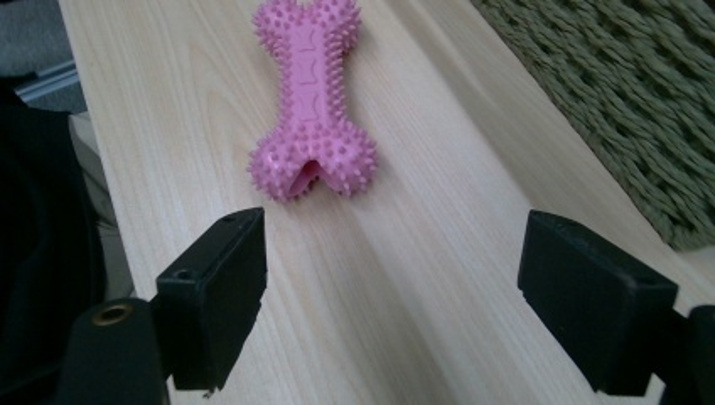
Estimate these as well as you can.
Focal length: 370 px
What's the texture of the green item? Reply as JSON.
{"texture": "woven"}
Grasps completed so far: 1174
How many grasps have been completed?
1174 grasps have been completed so far.
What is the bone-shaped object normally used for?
For a dog to chew
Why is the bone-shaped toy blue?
It's pink, not blue.
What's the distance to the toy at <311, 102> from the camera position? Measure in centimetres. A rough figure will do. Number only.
17
